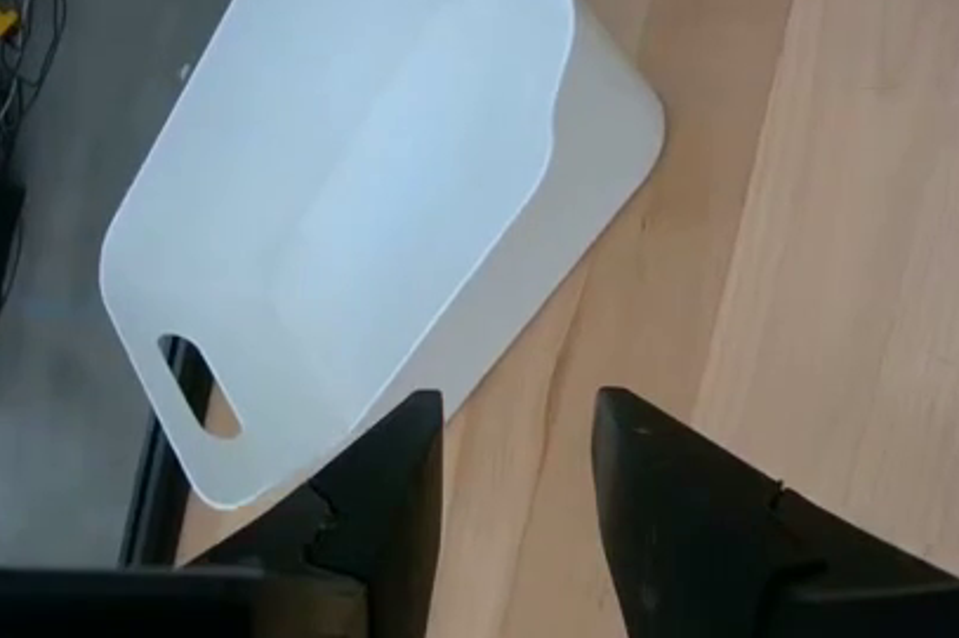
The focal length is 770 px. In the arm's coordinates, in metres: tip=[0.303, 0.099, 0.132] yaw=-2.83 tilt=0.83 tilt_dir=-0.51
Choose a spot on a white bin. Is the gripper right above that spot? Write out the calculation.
White bin: pixel (375, 196)
Spot straight below the gripper: (783, 449)
Gap right in the image: about -0.155 m
Gap up in the image: about 0.111 m
Image right, in the arm's axes = (cos(yaw), sin(yaw)) = (cos(-2.83), sin(-2.83)) = (-0.952, -0.307)
Image up, in the arm's axes = (-sin(yaw), cos(yaw)) = (0.307, -0.952)
Move = gap right * image right + gap up * image up = -0.155 * (-0.952, -0.307) + 0.111 * (0.307, -0.952) = (0.182, -0.058) m
Goal = tip + move = (0.303, 0.099) + (0.182, -0.058) = (0.485, 0.041) m
Distance to move = sqrt(0.182^2 + (-0.058)^2) = 0.191 m
Lined up (within 0.02 m)? 0.191 >= 0.02, so no
